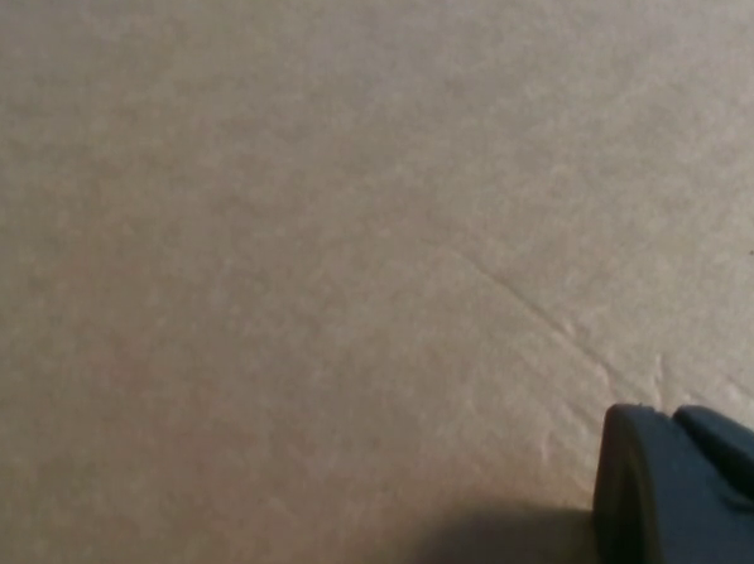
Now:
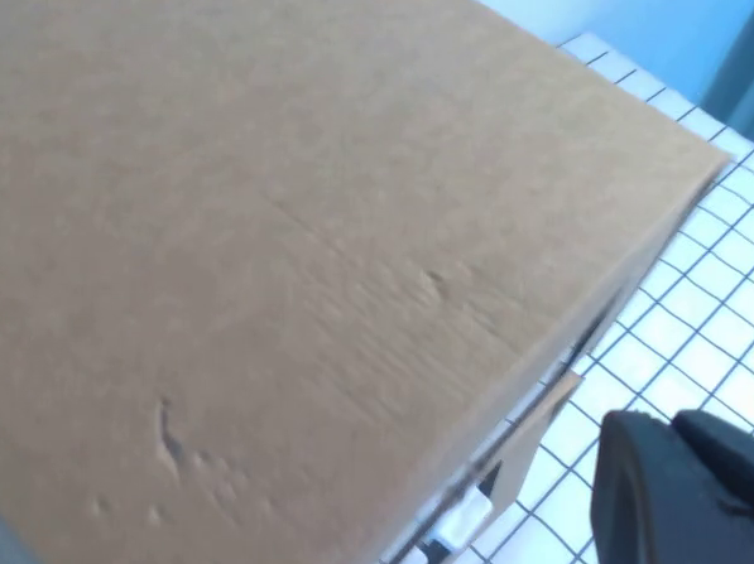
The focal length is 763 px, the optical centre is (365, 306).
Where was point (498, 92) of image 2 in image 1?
out of view
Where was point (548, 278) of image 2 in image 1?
out of view
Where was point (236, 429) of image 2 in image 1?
out of view
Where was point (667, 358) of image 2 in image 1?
out of view
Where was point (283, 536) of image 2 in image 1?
out of view
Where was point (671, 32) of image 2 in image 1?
out of view
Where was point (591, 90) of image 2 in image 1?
out of view
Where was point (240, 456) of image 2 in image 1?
out of view
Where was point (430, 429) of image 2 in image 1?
out of view
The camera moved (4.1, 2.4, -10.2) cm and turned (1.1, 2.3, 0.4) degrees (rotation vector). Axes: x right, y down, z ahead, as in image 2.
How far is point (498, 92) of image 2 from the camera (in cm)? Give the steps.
In image 1: out of view, so can't triangulate
Estimated depth ≈ 29.6 cm
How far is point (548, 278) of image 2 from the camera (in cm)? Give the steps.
In image 1: out of view, so can't triangulate
Estimated depth ≈ 24.2 cm
